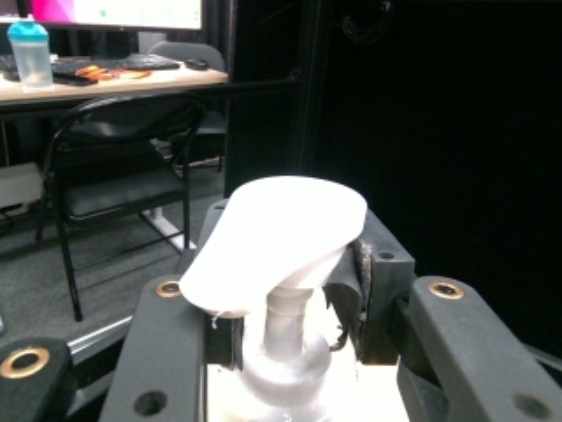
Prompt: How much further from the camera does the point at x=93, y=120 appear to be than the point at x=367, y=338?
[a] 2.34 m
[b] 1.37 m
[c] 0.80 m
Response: [c]

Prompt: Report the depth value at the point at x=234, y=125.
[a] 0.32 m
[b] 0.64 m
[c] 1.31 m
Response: [c]

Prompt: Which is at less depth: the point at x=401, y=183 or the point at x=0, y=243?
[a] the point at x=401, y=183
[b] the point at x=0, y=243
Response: [a]

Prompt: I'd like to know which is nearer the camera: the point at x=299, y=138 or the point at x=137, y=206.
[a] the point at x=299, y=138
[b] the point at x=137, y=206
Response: [b]

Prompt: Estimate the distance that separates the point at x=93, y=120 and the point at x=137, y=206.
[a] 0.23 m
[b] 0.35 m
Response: [b]

